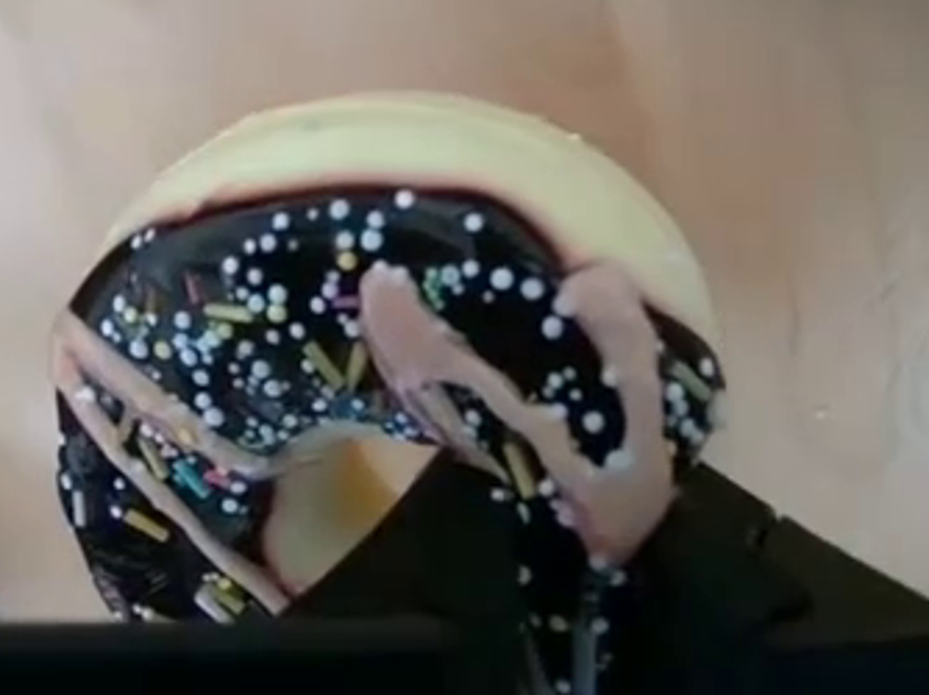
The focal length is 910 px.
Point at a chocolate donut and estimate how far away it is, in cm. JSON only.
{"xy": [393, 273], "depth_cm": 7.8}
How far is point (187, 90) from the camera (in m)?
0.15
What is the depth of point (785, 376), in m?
0.13
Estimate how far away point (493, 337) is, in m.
0.08
